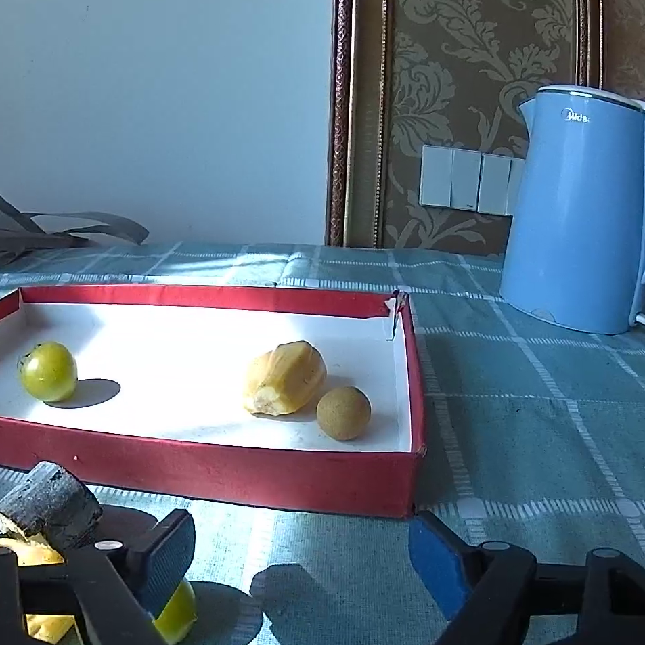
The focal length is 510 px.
Q1. If something is placed just right of the peeled fruit seen at (284, 377) in the picture, is it on the side of the peeled fruit seen at (284, 377) that faces the kettle? Return JSON.
A1. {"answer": "yes"}

Q2. Stitching this image onto the right end of a panorama, would the kettle sit nearer the stitch line than the far edge? Return JSON.
A2. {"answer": "no"}

Q3. If the image is cropped to the columns between its left edge and the tomato seen at (47, 371)'s center, is the peeled fruit seen at (284, 377)'s center inside the crop? Return JSON.
A3. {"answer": "no"}

Q4. Pulling a blind down over this picture from the top, which disappears first: the peeled fruit seen at (284, 377) or the kettle? Return JSON.
A4. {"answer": "the kettle"}

Q5. If you rotated the image a half turn, which side of the small round fruit seen at (342, 412) would the tomato seen at (47, 371) be on, left or right? Return JSON.
A5. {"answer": "right"}

